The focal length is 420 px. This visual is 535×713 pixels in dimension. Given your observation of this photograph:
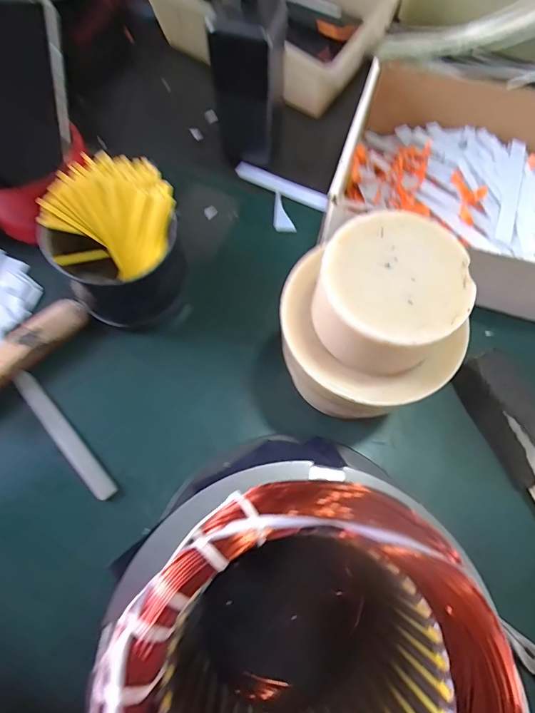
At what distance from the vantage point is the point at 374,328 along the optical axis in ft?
0.663

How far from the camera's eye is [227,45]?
33.0 cm

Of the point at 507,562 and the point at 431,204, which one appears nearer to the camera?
the point at 507,562

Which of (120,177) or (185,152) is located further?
(185,152)

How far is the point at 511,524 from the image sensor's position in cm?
31.4

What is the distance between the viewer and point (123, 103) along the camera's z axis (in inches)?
18.19

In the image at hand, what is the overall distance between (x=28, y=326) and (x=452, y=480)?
14.55 inches

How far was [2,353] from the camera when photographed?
1.095ft

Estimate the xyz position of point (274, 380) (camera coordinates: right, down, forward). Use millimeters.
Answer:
(6, 20, 351)

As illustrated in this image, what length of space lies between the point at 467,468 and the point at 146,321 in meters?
0.292

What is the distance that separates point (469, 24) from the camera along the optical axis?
18.37 inches

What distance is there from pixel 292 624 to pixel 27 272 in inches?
14.44

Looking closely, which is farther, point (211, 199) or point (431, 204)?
point (211, 199)

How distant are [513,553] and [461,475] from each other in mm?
63

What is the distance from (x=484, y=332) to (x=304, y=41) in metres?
0.405

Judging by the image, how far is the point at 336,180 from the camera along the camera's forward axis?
32.4 centimetres

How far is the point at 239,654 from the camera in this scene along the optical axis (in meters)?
0.248

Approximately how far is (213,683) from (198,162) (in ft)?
1.424

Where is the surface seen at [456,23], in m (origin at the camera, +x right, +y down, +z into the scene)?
(0.214, -0.378, 0.473)

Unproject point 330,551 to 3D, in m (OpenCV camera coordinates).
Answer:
(0.043, 0.132, 0.283)

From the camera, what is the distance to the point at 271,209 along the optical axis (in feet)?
1.347

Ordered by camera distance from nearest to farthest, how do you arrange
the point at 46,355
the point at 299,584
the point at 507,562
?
the point at 299,584, the point at 507,562, the point at 46,355

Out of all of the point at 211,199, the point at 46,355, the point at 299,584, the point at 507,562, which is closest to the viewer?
the point at 299,584
